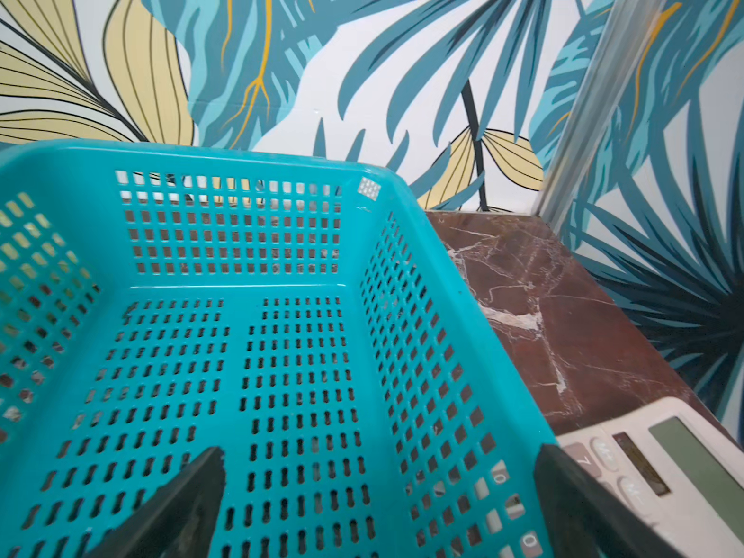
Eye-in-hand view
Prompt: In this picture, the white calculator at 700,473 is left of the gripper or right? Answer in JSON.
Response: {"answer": "right"}

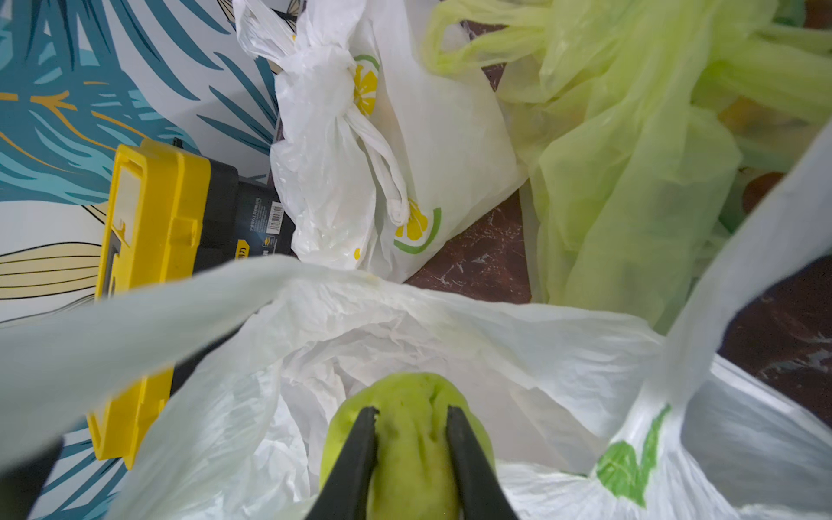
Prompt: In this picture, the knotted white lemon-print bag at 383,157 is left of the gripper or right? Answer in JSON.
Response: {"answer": "left"}

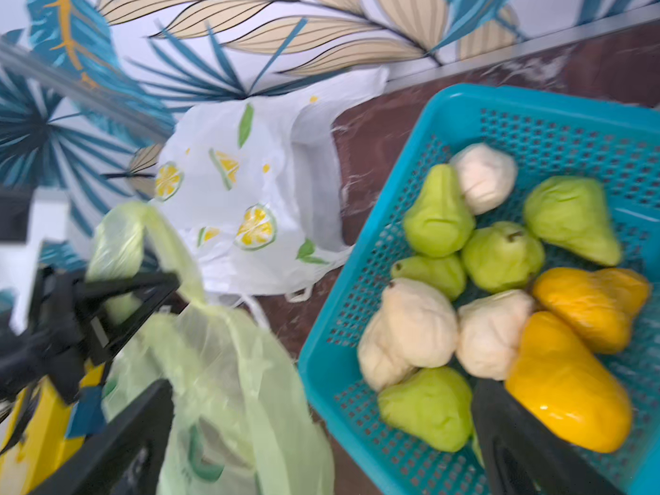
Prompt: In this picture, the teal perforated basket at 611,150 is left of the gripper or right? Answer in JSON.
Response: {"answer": "right"}

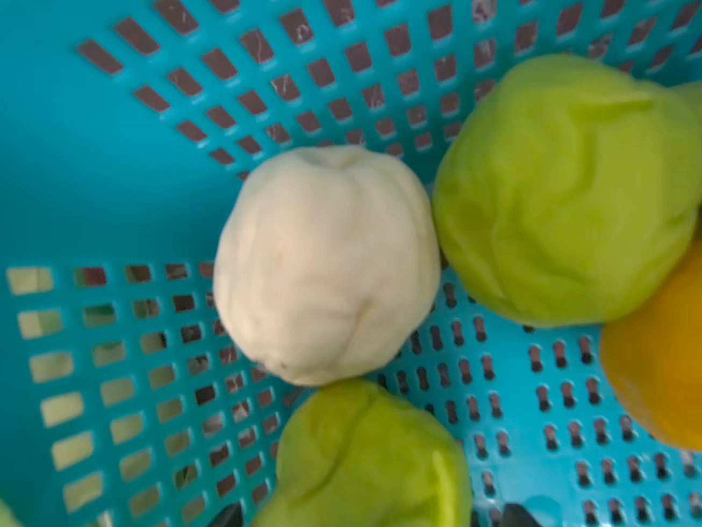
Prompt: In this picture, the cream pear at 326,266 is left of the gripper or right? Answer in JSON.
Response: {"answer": "left"}

